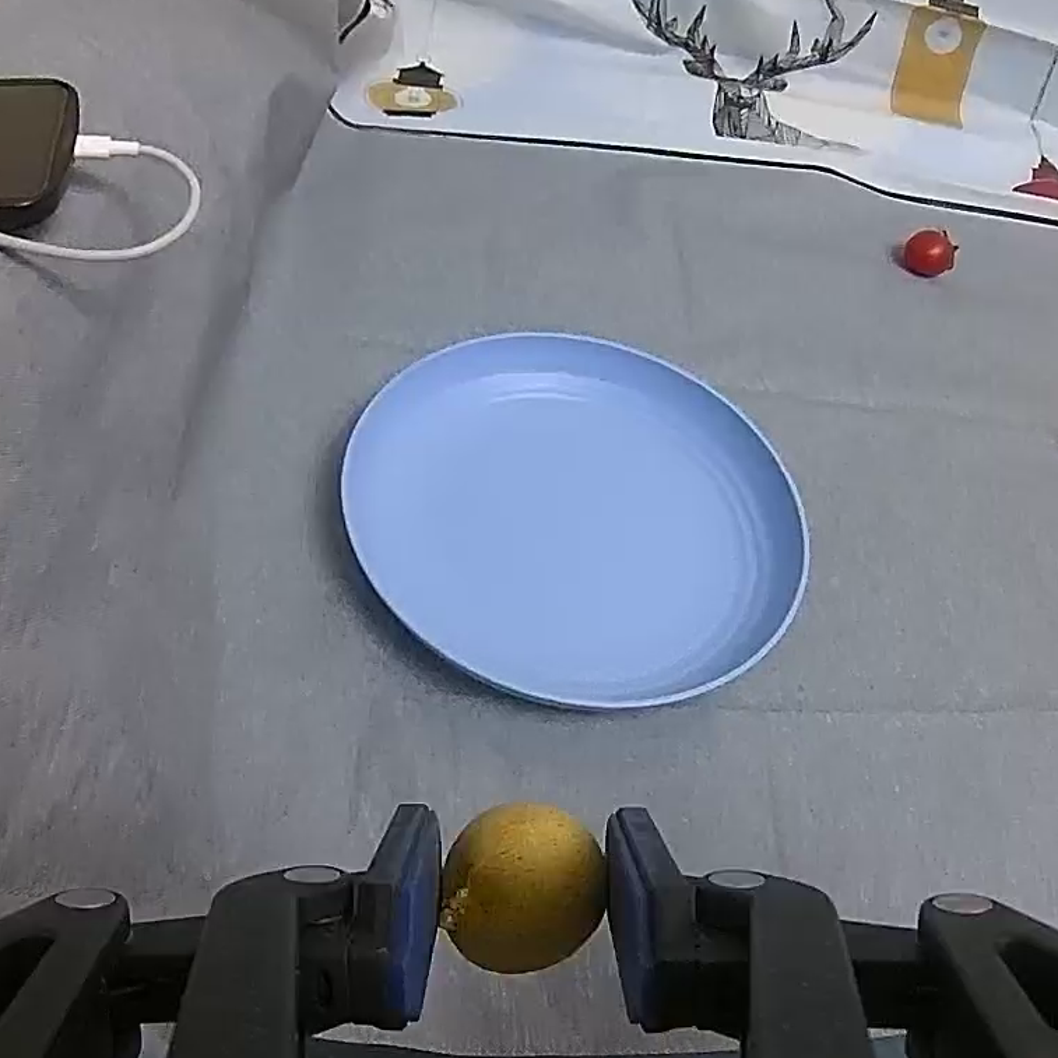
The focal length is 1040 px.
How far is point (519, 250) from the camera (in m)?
0.557
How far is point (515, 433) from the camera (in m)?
0.463
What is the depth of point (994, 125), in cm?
70.5
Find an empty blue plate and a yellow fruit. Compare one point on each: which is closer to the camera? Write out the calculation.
Empty blue plate: pixel (417, 542), depth ≈ 41.9 cm
Yellow fruit: pixel (526, 906), depth ≈ 12.9 cm
Depths: 12.9 < 41.9
Closer: yellow fruit
